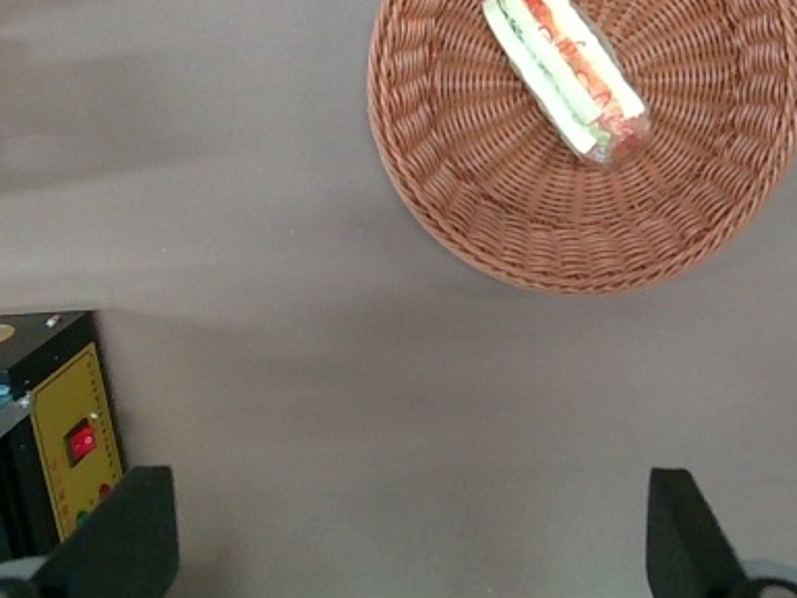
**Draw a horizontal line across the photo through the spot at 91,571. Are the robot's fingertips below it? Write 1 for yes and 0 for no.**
0

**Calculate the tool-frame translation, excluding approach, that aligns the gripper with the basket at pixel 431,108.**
left 0.7 in, up 2.5 in

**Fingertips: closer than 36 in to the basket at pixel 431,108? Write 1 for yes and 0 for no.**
1

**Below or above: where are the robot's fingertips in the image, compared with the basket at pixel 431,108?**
below

